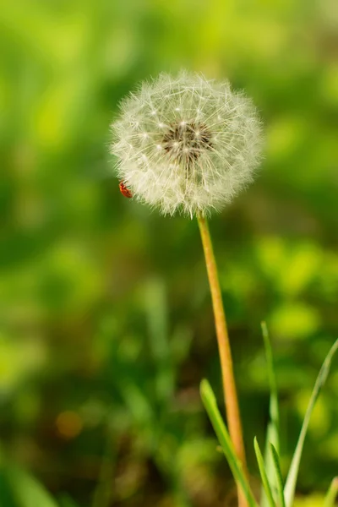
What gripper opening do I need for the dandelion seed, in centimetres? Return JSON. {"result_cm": 4.4}
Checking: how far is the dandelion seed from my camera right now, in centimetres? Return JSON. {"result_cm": 25.4}
